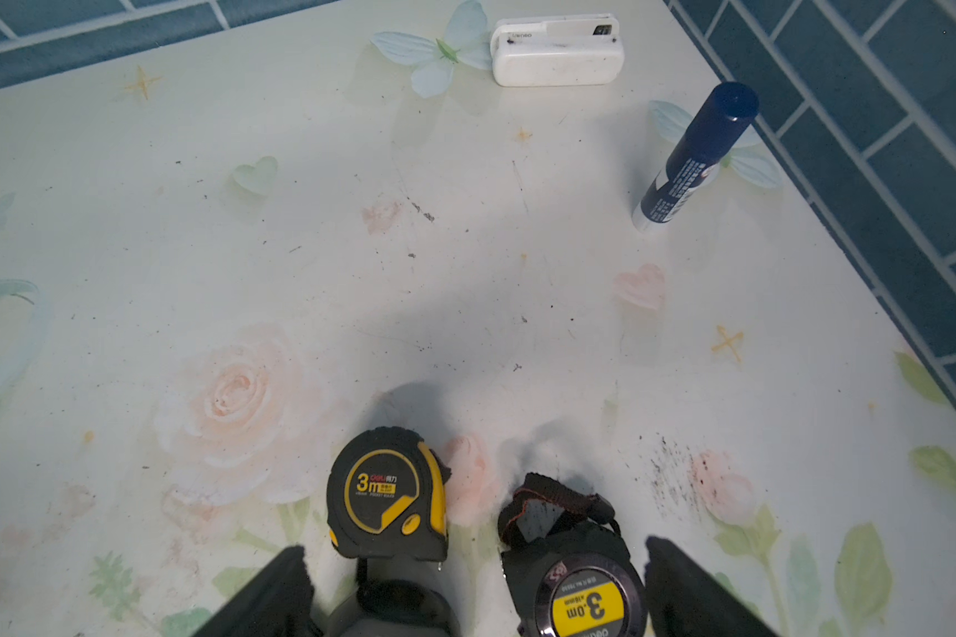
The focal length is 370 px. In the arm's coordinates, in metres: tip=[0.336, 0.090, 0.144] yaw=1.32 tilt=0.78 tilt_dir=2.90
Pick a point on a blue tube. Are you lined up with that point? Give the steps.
Blue tube: pixel (722, 121)
Where the gripper would land if lowered straight down: (470, 513)
Offset right in the picture ≈ 0.132 m
Offset up in the picture ≈ 0.189 m
Picture right, in the arm's axes = (cos(yaw), sin(yaw)) = (cos(1.32), sin(1.32)) = (0.248, 0.969)
Picture up, in the arm's axes = (-sin(yaw), cos(yaw)) = (-0.969, 0.248)
Move = offset right · picture right + offset up · picture up = 0.132 · (0.248, 0.969) + 0.189 · (-0.969, 0.248) = (-0.150, 0.175) m
Target = tip + move = (0.336, 0.090) + (-0.150, 0.175) = (0.186, 0.265) m
Length of the move = √((-0.150)² + 0.175²) = 0.230 m
Lined up (within 0.02 m)? 0.230 ≥ 0.02, so no
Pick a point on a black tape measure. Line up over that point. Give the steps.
Black tape measure: pixel (574, 585)
Where the gripper would land if lowered straight down: (470, 513)
Offset right in the picture ≈ 0.049 m
Offset up in the picture ≈ -0.025 m
Picture right, in the arm's axes = (cos(yaw), sin(yaw)) = (cos(1.32), sin(1.32)) = (0.248, 0.969)
Picture up, in the arm's axes = (-sin(yaw), cos(yaw)) = (-0.969, 0.248)
Move = offset right · picture right + offset up · picture up = 0.049 · (0.248, 0.969) + (-0.025) · (-0.969, 0.248) = (0.036, 0.041) m
Target = tip + move = (0.336, 0.090) + (0.036, 0.041) = (0.372, 0.131) m
Length of the move = √(0.036² + 0.041²) = 0.055 m
Lined up already (within 0.02 m)? 0.055 ≥ 0.02, so no
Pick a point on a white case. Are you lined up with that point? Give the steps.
White case: pixel (548, 49)
Where the gripper would land if lowered straight down: (470, 513)
Offset right in the picture ≈ 0.059 m
Offset up in the picture ≈ 0.323 m
Picture right, in the arm's axes = (cos(yaw), sin(yaw)) = (cos(1.32), sin(1.32)) = (0.248, 0.969)
Picture up, in the arm's axes = (-sin(yaw), cos(yaw)) = (-0.969, 0.248)
Move = offset right · picture right + offset up · picture up = 0.059 · (0.248, 0.969) + 0.323 · (-0.969, 0.248) = (-0.298, 0.137) m
Target = tip + move = (0.336, 0.090) + (-0.298, 0.137) = (0.038, 0.227) m
Length of the move = √((-0.298)² + 0.137²) = 0.328 m
Lined up (within 0.02 m)? 0.328 ≥ 0.02, so no
